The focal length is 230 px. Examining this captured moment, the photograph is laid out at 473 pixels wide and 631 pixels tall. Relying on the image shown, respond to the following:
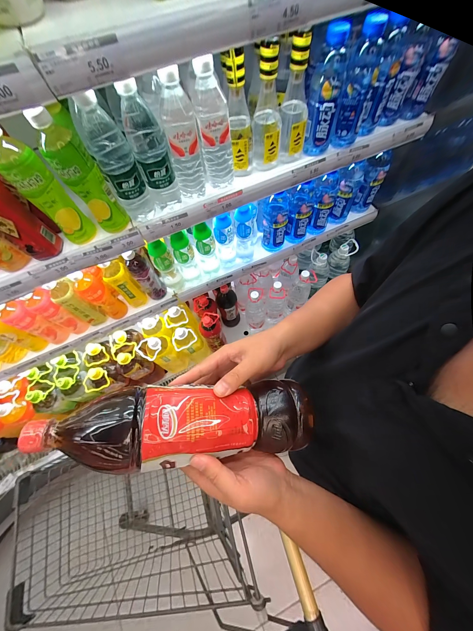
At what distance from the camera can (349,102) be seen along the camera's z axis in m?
0.521

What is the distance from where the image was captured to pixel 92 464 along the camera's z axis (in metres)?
0.228

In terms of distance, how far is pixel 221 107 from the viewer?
0.419 metres

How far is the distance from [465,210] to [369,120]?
54.3 cm

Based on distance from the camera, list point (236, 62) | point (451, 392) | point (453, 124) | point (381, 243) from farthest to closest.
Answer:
point (381, 243)
point (453, 124)
point (236, 62)
point (451, 392)

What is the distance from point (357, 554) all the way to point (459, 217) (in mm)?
378

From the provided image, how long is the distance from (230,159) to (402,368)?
523 mm

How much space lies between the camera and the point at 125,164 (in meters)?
0.457

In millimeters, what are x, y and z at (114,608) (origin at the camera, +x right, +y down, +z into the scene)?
(-316, 759, 585)

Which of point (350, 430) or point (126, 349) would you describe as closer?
point (350, 430)

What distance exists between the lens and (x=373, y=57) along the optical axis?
476 millimetres

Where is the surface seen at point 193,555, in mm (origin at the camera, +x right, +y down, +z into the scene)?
(-139, 785, 738)

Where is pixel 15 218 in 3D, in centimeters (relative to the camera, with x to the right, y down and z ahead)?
(-40.1, -17.4, 42.3)

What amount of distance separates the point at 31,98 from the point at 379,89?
676mm

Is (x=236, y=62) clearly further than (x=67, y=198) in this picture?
No

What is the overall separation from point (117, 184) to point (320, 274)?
844 millimetres

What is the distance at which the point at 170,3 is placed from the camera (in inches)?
11.97

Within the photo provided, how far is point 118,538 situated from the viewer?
0.870m

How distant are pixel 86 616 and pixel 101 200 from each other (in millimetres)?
1020

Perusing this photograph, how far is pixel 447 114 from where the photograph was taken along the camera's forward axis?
671mm

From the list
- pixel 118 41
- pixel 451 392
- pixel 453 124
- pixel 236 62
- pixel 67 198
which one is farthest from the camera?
pixel 453 124

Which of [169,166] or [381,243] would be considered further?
[381,243]

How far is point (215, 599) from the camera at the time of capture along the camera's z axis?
536mm
